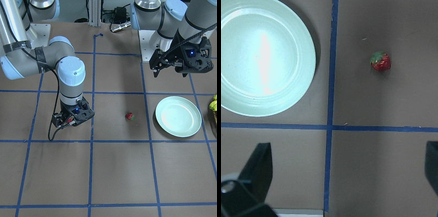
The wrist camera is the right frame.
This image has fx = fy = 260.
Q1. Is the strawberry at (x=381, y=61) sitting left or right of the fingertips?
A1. My answer: right.

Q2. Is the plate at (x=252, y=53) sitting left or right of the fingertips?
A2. My answer: left.

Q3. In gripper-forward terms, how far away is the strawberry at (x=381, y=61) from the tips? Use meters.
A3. The strawberry at (x=381, y=61): 0.261 meters.

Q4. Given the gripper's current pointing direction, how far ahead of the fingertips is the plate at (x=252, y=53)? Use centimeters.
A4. It's 27.2 centimeters.

